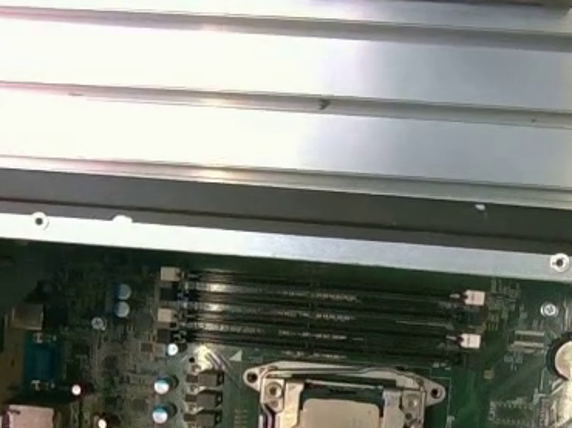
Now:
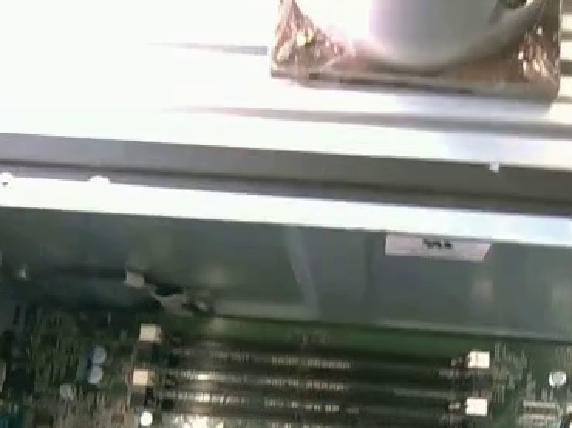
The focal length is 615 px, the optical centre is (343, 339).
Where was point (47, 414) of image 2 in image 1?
[83, 344]
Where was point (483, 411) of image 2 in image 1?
[476, 344]
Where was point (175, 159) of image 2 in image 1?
[189, 199]
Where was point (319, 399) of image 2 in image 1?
[327, 329]
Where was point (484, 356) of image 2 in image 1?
[480, 294]
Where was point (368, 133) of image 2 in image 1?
[374, 48]
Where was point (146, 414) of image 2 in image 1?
[172, 346]
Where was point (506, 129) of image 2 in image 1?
[517, 41]
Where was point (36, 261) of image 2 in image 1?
hidden
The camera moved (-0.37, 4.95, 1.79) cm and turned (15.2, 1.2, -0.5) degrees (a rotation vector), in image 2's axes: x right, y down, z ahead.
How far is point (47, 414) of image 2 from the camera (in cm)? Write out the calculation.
Same point in image 1: (83, 344)
Lens distortion: small
Without the rotation = (83, 344) rotated by (-15.2, -1.2, 0.5) degrees = (57, 510)
Parallax in y = 510 - 414 = 96 px
Pixels from centre = 510 - 339 = 171 px
Depth = (focal length × move down - pixels from centre × move ahead) / parallax = (615 × 4.95 - 171 × 1.79) / 96 = (3044.25 - 306.09) / 96 = 2738.16 / 96 = 28.5 cm
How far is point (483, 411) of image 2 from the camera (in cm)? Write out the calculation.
Same point in image 1: (476, 344)
Lens distortion: small
Without the rotation = (476, 344) rotated by (-15.2, -1.2, 0.5) degrees = (467, 512)
Parallax in y = 512 - 411 = 101 px
Pixels from centre = 512 - 339 = 173 px
Depth = (focal length × move down - pixels from centre × move ahead) / parallax = (615 × 4.95 - 173 × 1.79) / 101 = (3044.25 - 309.67) / 101 = 2734.58 / 101 = 27.1 cm
